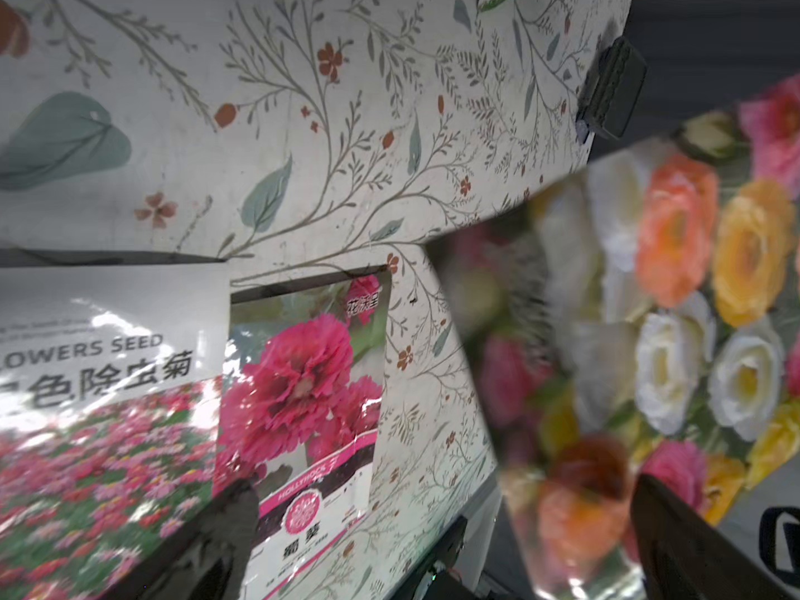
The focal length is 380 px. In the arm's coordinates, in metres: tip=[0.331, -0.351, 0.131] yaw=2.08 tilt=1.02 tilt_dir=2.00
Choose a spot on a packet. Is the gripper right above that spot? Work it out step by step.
Packet: at (684, 308)
Going straight down, the gripper lands at: (437, 496)
Offset right in the picture ~ 0.048 m
Offset up in the picture ~ 0.041 m
Picture right, in the arm's axes = (cos(yaw), sin(yaw)) = (cos(2.08), sin(2.08)) = (-0.487, 0.873)
Picture up, in the arm's axes = (-sin(yaw), cos(yaw)) = (-0.873, -0.487)
Move = offset right * picture right + offset up * picture up = 0.048 * (-0.487, 0.873) + 0.041 * (-0.873, -0.487) = (-0.059, 0.022) m
Goal = tip + move = (0.331, -0.351) + (-0.059, 0.022) = (0.272, -0.329) m
Length of the move = sqrt((-0.059)**2 + 0.022**2) = 0.063 m
Lined up (within 0.02 m)? 0.063 >= 0.02, so no
